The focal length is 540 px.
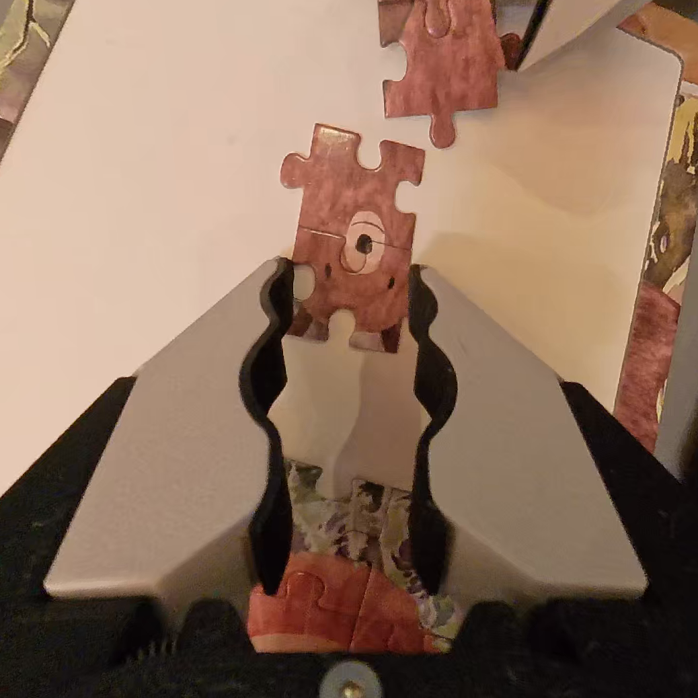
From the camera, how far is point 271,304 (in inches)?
4.80

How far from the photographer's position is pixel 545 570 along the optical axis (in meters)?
0.066

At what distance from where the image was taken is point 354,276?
0.156 m

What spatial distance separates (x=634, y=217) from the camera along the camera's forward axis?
0.573 ft

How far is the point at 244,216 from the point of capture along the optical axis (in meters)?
0.151

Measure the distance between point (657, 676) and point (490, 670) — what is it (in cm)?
1.8

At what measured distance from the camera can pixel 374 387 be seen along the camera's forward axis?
0.504 feet

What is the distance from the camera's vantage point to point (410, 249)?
15.9 cm

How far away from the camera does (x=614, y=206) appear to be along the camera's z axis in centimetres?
17.4

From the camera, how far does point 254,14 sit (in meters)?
0.157

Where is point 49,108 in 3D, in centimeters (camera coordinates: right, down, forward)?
(-8.0, -6.5, 14.4)

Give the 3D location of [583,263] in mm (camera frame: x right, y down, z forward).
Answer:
(75, -28, 170)

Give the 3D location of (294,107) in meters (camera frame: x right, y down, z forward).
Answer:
(-0.016, -0.072, 0.157)
